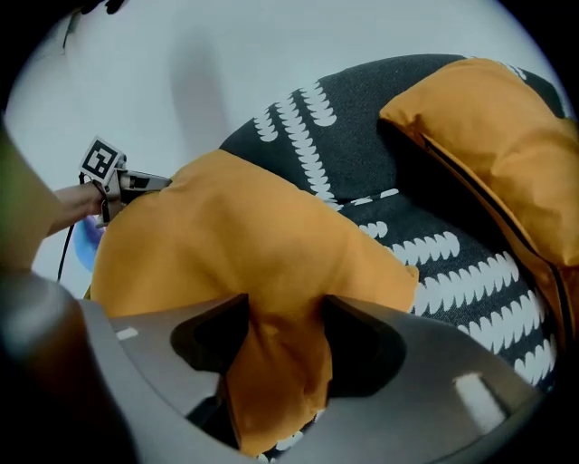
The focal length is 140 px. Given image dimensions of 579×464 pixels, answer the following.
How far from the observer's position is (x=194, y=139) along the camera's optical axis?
38.3cm

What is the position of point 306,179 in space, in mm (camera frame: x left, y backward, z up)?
(-39, -323, 121)

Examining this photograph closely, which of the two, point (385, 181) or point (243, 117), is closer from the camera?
point (385, 181)

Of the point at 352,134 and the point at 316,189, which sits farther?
the point at 316,189

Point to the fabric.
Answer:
(276,363)

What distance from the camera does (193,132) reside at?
0.37m

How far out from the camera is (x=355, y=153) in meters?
0.26

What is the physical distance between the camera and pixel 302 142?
27.8 cm

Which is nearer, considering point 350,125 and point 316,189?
point 350,125

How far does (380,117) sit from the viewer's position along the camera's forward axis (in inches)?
7.78

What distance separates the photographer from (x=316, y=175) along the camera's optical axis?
31.0 centimetres

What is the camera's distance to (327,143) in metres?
0.26

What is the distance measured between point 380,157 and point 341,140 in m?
0.09

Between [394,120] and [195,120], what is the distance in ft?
1.84

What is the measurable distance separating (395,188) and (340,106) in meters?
0.22

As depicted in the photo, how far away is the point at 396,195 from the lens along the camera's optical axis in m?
0.27

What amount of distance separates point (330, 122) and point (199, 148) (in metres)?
0.46

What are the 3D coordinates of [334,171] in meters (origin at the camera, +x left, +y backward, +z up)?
(-0.101, -0.294, 0.133)
